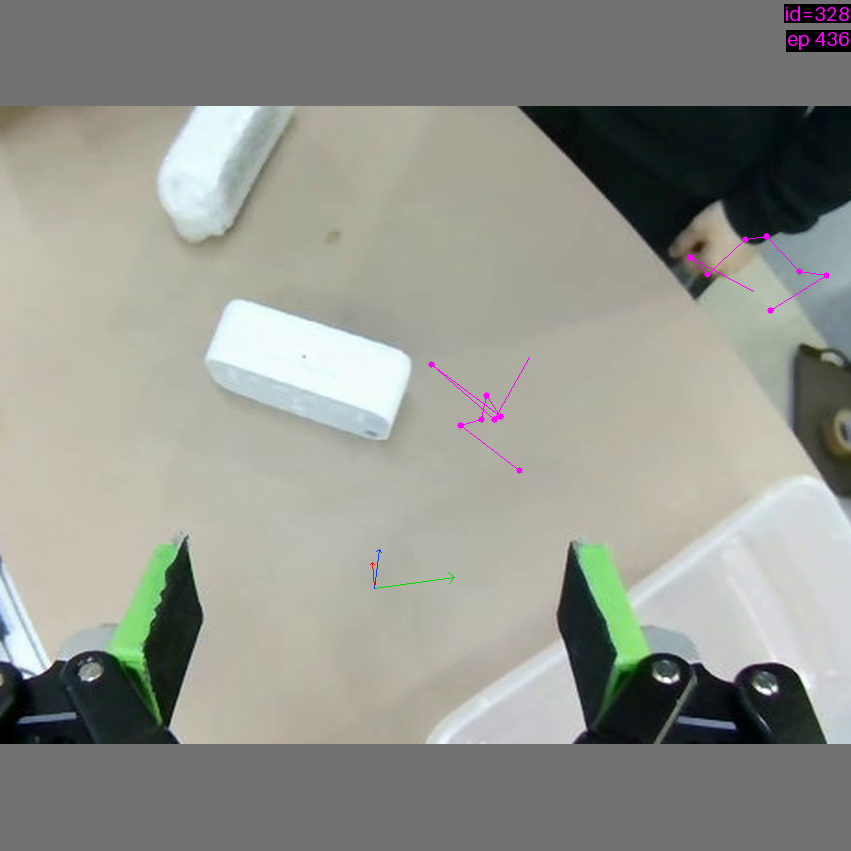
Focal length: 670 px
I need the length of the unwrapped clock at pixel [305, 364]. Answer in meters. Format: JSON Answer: {"result_m": 0.133}
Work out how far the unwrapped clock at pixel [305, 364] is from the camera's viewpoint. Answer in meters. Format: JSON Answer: {"result_m": 0.435}
